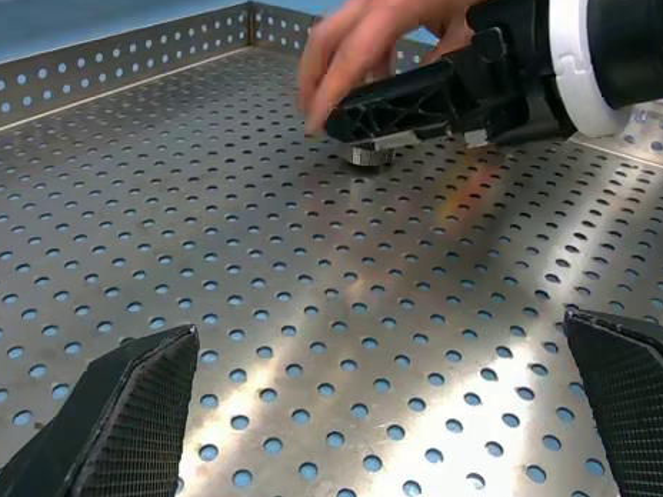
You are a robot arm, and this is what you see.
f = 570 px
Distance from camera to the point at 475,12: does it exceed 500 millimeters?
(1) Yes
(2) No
(2)

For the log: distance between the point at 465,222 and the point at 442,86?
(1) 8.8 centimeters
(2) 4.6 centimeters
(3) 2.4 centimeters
(1)

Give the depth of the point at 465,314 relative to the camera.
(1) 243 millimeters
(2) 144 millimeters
(1)

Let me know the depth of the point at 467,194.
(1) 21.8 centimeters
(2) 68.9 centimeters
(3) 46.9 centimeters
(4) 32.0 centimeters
(4)

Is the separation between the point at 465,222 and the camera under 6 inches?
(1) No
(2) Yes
(1)

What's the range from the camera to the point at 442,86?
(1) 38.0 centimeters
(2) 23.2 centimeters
(2)

